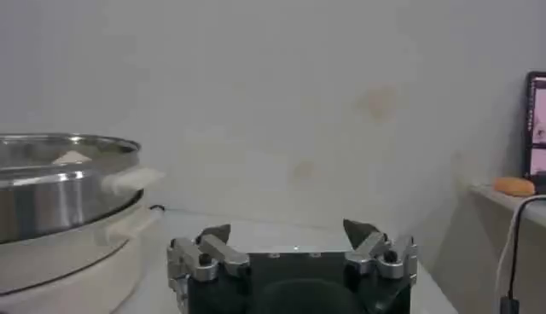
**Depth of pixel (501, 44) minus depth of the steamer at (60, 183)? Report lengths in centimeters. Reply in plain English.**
Just about 30.1 cm.

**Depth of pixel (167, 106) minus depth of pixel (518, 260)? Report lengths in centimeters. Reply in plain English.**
Just about 15.6 cm.

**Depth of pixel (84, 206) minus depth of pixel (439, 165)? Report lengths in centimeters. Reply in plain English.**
Just about -33.5 cm.

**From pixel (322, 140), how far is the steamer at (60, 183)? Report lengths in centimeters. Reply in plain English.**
About 51.7 cm.

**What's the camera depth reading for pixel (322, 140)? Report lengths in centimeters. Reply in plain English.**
Approximately 67.3 cm.

